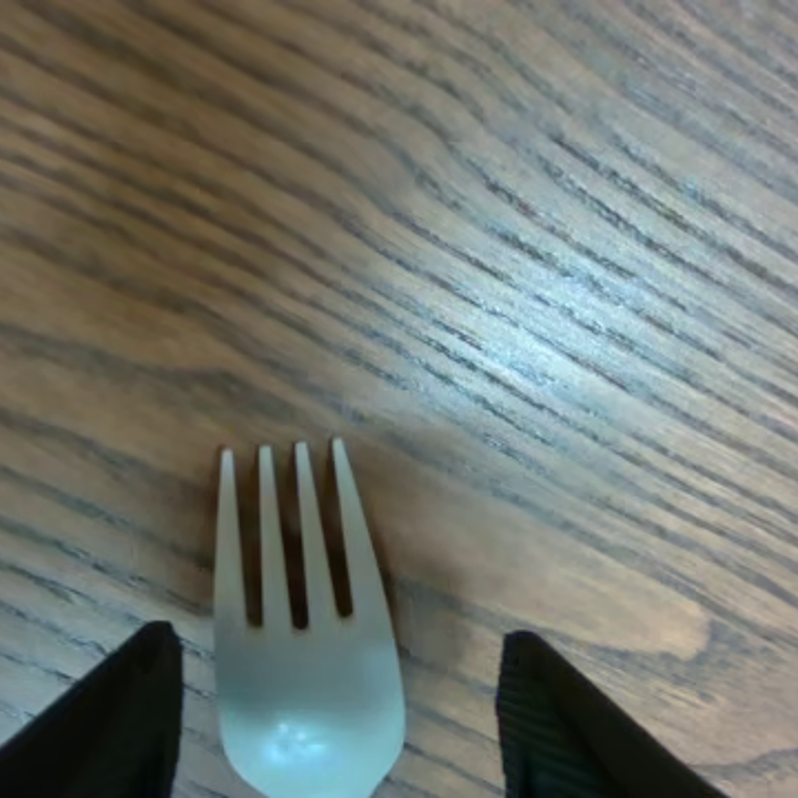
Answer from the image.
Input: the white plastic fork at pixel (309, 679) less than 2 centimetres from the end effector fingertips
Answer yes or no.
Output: yes
